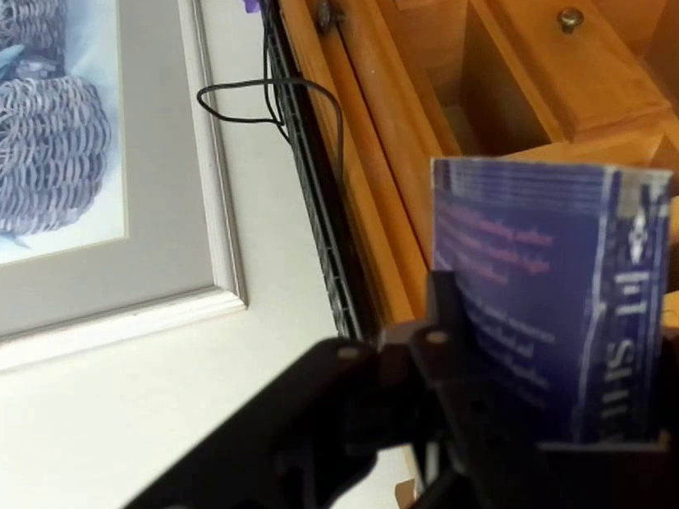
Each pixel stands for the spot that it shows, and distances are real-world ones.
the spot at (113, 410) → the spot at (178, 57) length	51.7 centimeters.
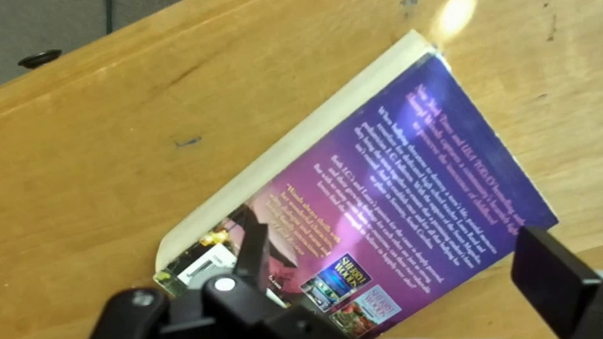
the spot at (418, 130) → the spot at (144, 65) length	13.6 centimeters.
